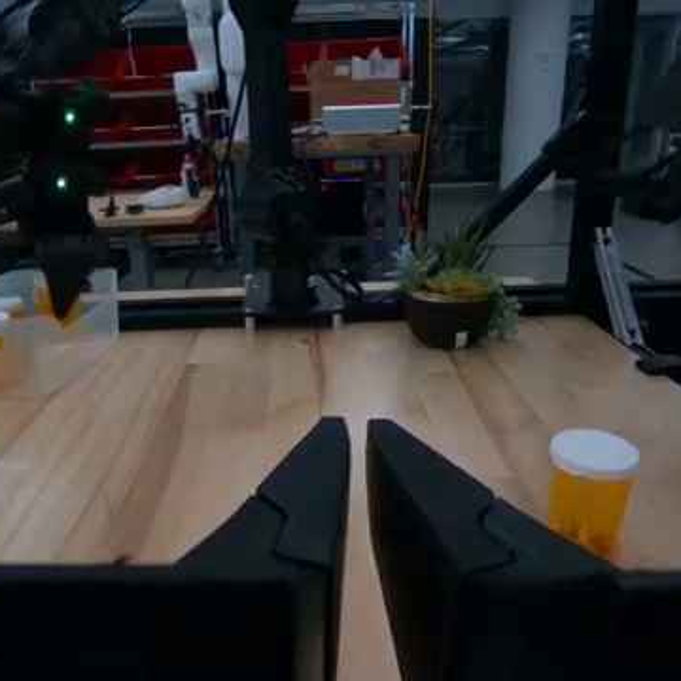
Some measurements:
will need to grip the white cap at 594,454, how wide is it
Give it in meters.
0.046

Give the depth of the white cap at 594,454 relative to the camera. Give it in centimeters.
33.7

